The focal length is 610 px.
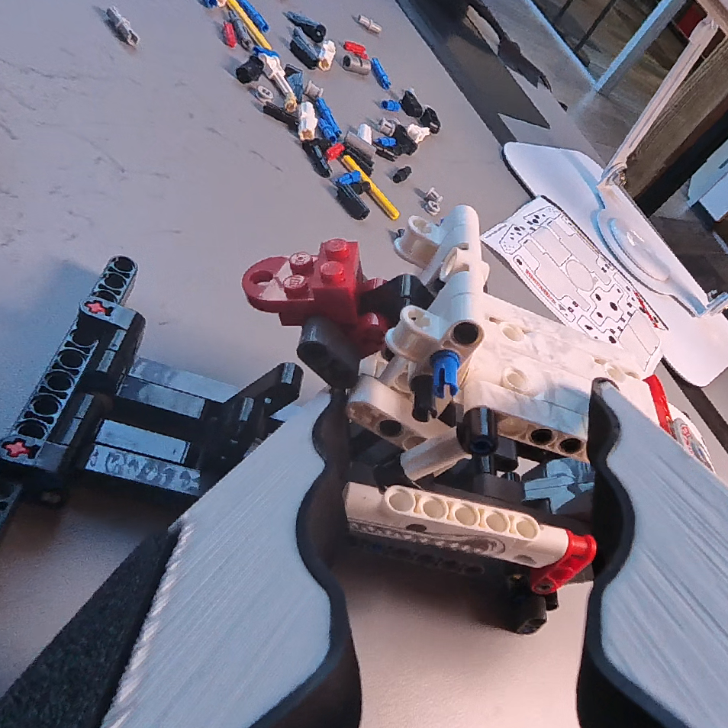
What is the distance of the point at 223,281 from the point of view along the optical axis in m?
0.237

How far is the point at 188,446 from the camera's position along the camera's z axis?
172mm

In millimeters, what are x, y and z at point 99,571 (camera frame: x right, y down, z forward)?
(-61, 51, 154)

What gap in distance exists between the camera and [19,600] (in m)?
0.143

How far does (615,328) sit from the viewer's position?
1.211ft

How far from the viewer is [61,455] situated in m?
0.152

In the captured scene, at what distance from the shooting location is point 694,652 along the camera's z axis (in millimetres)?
63

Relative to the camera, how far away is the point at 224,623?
7.6cm

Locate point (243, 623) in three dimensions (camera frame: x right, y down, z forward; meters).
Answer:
(-0.014, 0.033, 0.076)

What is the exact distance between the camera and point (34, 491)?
15.3cm

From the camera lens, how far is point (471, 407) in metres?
0.131
